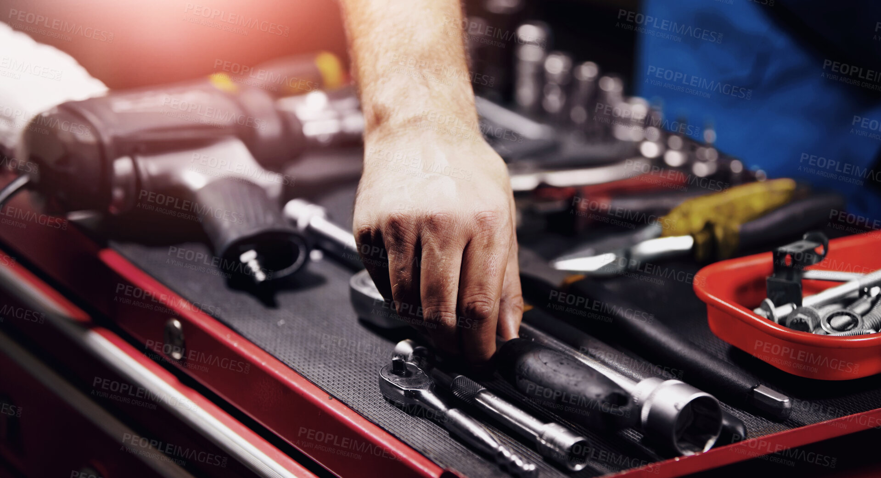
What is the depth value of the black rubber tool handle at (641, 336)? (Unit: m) 0.498 metres
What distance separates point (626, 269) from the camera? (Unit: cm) 59.8 centimetres
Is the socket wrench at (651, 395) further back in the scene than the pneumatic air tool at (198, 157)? no
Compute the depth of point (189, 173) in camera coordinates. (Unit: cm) 63.3 centimetres
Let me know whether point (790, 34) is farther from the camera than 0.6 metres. yes
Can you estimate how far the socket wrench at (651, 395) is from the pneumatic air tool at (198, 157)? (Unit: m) 0.394 metres
